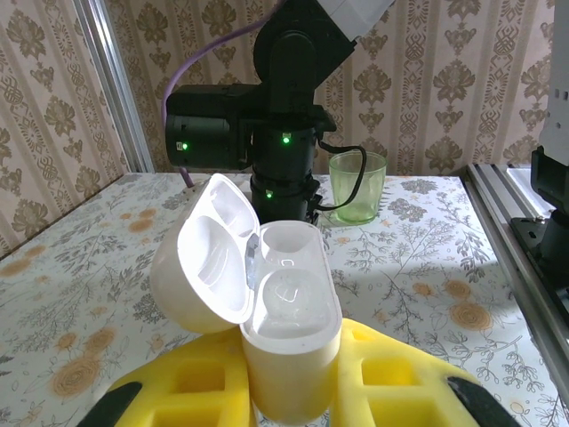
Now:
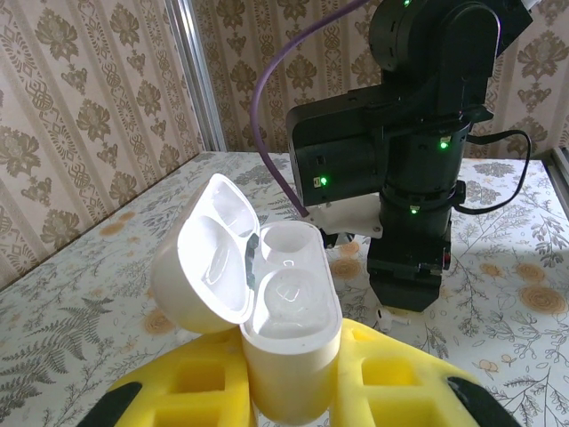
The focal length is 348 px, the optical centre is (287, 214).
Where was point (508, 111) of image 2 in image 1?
[428, 131]
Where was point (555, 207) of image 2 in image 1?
[474, 222]
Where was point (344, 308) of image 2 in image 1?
hidden
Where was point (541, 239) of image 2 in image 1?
[465, 255]
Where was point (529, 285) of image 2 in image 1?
[458, 302]
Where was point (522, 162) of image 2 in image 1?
[443, 178]
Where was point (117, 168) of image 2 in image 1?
[22, 196]
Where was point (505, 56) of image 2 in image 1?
[422, 80]
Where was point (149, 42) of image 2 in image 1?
[59, 54]
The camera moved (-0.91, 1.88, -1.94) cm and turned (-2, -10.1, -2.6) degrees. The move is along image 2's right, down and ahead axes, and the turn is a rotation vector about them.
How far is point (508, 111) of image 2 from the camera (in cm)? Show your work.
Same point in image 1: (428, 131)
Lens distortion: small
With the camera's turn undone = (428, 131) rotated by (2, 10.1, 2.6) degrees = (512, 118)
Shift in y = 118 - 111 = 7 px, too small to triangulate
Estimated depth ≈ 61.5 cm
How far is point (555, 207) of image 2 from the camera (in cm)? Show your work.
Same point in image 1: (474, 222)
Lens distortion: small
With the camera's turn undone = (474, 222) rotated by (2, 10.1, 2.6) degrees = (562, 221)
Shift in y = 221 - 207 = 14 px
Pixels from centre = 221 - 214 = 7 px
Depth = (focal length · move down - pixels from centre · move ahead) / shift = (348 · 1.88 - 7 · (-1.94)) / 14 = (654.24 - (-13.58)) / 14 = 667.82 / 14 = 47.7 cm
